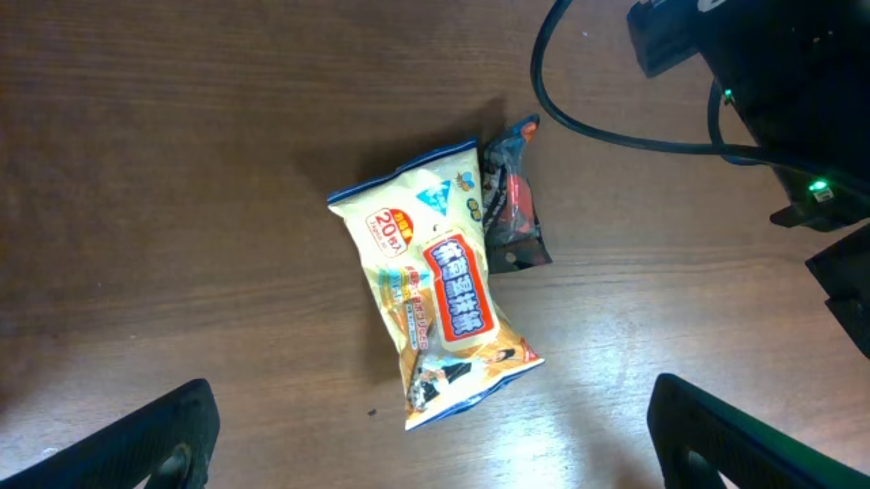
The snack bag @ column 412, row 212 lies roughly 27.0 centimeters from the fingertips.
The off-center distance of the packet @ column 511, row 224 from the gripper centerline is 6.5 centimeters to the right.
